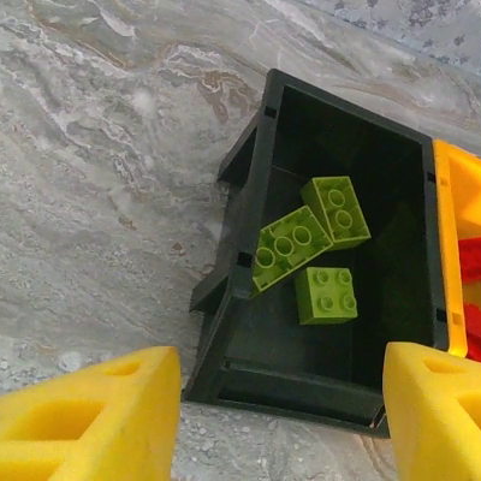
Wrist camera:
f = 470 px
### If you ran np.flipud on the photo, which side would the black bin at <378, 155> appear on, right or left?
right

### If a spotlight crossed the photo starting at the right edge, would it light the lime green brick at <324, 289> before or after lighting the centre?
before

